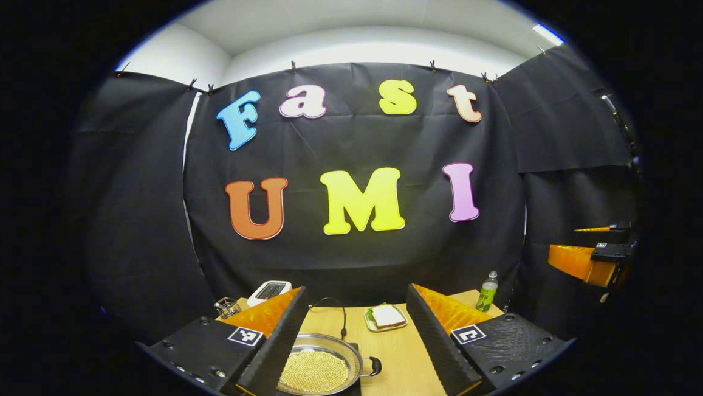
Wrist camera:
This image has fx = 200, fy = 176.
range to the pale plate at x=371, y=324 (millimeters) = 546
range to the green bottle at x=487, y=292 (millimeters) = 449
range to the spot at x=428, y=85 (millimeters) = 796
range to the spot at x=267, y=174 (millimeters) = 763
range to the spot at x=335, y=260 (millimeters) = 760
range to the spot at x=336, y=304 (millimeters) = 727
